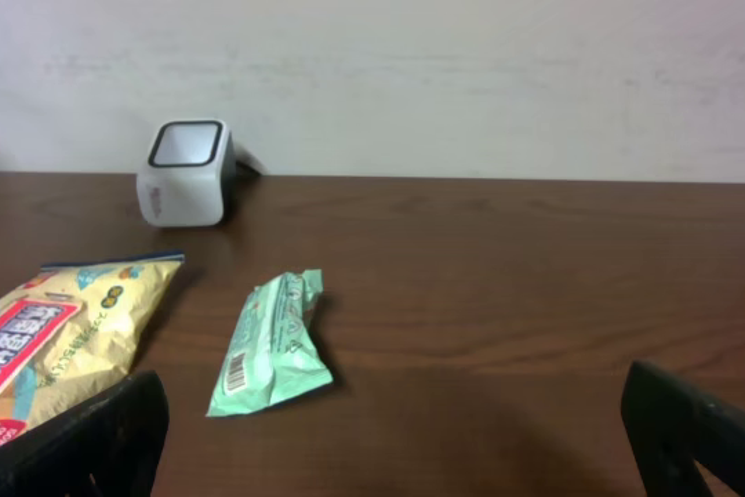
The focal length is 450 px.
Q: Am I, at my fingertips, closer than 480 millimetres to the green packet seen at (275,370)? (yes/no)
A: Yes
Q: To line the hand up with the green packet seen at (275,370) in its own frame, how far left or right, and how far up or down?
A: Left by 70 millimetres, then down by 115 millimetres
